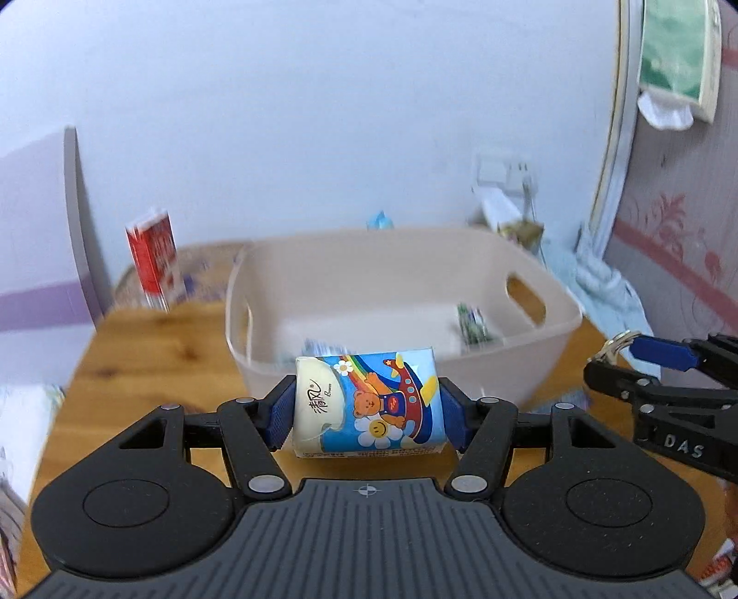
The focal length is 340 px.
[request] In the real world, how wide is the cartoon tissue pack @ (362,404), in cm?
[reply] The breadth of the cartoon tissue pack @ (362,404) is about 5.7 cm.
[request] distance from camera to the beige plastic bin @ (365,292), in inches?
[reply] The beige plastic bin @ (365,292) is at a depth of 15.9 in.
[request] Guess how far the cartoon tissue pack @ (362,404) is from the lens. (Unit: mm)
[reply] The estimated depth of the cartoon tissue pack @ (362,404) from the camera is 131 mm.
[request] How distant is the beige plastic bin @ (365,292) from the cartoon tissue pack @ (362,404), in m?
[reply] Measured in 3D, the distance from the cartoon tissue pack @ (362,404) to the beige plastic bin @ (365,292) is 0.279 m.
